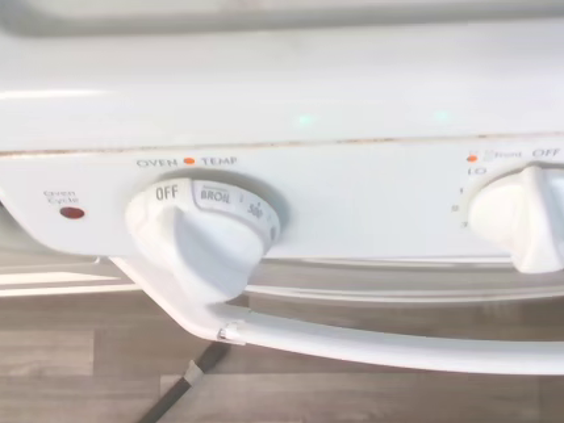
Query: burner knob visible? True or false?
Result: true
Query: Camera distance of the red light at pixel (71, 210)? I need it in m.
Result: 0.321 metres
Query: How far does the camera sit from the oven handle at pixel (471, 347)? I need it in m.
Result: 0.388 metres
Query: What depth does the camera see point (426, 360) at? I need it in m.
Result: 0.385 metres
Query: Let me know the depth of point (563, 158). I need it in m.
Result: 0.283 metres
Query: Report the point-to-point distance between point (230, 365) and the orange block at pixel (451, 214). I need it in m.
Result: I can't tell, because I don't see any orange block.
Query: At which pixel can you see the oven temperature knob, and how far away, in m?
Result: (200, 235), 0.293 metres
